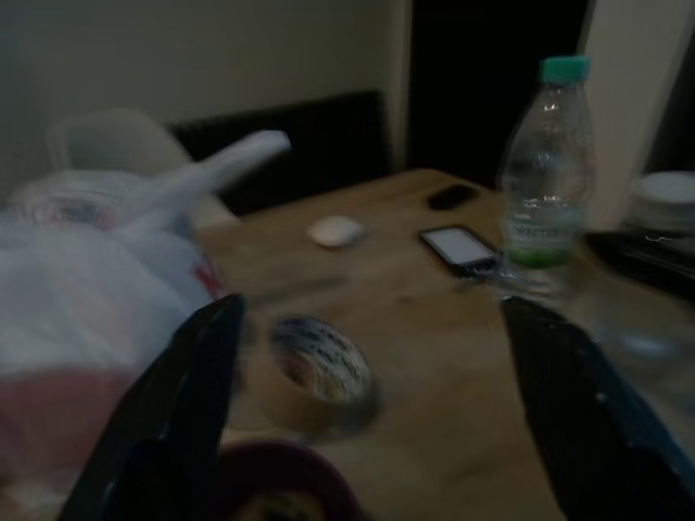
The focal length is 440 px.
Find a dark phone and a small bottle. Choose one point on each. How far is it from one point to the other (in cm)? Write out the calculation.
Dark phone: pixel (450, 198), depth ≈ 62.6 cm
Small bottle: pixel (548, 163), depth ≈ 33.1 cm
Offset across the image ≈ 1.5 cm
Depth offset = 62.6 - 33.1 = 29.5 cm
Total distance = √(offset across the image² + depth offset²) = √(1.5² + 29.5²) = 29.5 cm
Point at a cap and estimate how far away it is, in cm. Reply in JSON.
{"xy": [558, 70], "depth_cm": 31.5}
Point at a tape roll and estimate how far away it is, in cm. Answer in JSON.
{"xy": [307, 375], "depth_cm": 32.8}
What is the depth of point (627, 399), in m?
0.068
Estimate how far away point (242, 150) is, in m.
0.337
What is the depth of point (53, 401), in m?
0.233
